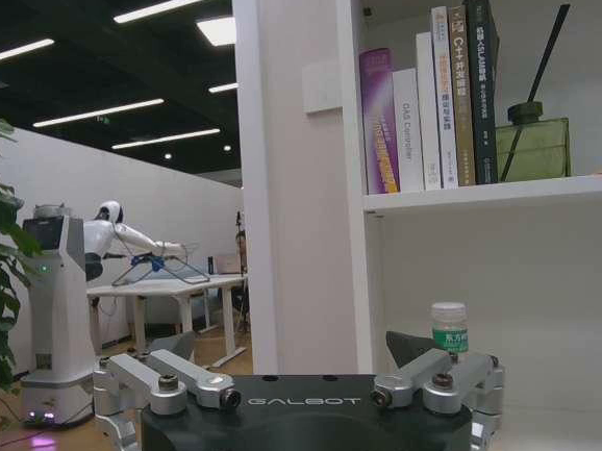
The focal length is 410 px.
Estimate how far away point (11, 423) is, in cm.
250.0
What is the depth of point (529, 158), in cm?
54.1
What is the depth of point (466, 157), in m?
0.513
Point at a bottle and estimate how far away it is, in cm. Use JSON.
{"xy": [450, 315], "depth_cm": 49.3}
